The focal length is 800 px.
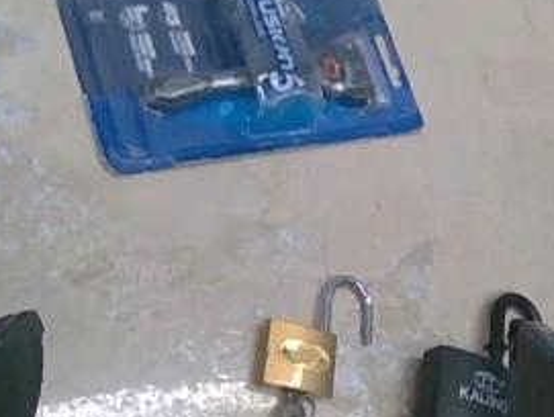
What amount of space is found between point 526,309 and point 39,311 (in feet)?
0.879

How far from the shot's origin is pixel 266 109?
409 millimetres

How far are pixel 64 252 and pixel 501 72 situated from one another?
0.317 metres

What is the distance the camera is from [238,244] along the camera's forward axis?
396mm

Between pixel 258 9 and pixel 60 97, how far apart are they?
0.112 metres

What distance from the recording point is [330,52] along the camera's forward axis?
17.52 inches

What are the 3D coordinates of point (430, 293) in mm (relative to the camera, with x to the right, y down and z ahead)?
(84, 47, 435)

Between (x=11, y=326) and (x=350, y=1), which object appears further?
(x=350, y=1)

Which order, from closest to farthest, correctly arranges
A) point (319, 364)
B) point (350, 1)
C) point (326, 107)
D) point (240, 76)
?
point (319, 364) < point (240, 76) < point (326, 107) < point (350, 1)

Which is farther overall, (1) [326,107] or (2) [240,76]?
(1) [326,107]

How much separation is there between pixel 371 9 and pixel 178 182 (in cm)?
18.1

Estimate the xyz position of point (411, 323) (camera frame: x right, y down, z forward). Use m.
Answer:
(0.072, 0.061, 0.422)

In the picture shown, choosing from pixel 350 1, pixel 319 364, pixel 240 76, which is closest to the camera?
pixel 319 364

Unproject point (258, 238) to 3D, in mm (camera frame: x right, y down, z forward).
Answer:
(-9, 15, 402)

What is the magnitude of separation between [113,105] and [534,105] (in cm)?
28.8

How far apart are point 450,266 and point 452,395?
87mm

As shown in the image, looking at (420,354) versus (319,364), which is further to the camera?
(420,354)

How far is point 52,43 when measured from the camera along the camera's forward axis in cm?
39.3

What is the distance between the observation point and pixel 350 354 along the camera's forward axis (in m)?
0.400

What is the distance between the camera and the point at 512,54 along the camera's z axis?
537mm

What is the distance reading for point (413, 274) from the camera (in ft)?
1.425

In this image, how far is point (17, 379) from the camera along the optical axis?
13.7 centimetres

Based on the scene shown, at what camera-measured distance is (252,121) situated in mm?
414
